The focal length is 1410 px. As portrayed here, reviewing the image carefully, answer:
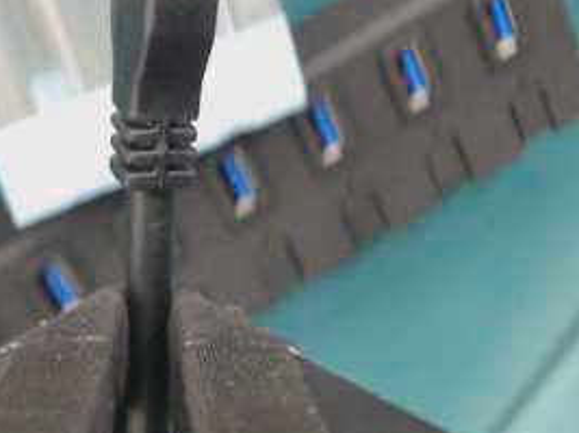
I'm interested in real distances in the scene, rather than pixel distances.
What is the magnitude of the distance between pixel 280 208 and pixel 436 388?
84 millimetres

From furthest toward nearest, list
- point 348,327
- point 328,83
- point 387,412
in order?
point 348,327 → point 328,83 → point 387,412

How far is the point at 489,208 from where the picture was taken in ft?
1.090

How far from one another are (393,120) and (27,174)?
0.079 metres

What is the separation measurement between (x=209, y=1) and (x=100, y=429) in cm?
4.0

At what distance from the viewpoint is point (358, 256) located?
0.324 meters

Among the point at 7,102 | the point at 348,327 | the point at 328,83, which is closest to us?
the point at 7,102

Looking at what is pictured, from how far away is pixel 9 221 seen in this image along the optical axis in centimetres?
27.3

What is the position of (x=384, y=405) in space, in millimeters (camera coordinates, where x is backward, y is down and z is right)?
(-117, 16, 8)

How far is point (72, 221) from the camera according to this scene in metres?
0.267

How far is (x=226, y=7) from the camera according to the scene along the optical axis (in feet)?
0.827

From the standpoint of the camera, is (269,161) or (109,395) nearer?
(109,395)

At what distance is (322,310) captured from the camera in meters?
0.327

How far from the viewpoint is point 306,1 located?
0.968 feet

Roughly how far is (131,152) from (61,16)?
109 millimetres

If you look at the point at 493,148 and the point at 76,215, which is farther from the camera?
the point at 493,148

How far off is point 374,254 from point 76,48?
0.340ft

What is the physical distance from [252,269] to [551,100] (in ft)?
0.236

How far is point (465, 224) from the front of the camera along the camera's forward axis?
0.331 m

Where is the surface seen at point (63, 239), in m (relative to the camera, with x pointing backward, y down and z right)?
(-0.267, 0.004, -0.043)

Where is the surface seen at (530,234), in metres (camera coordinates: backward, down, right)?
(-0.340, 0.004, 0.056)

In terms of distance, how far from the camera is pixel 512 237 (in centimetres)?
33.8

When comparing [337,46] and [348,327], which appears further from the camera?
[348,327]
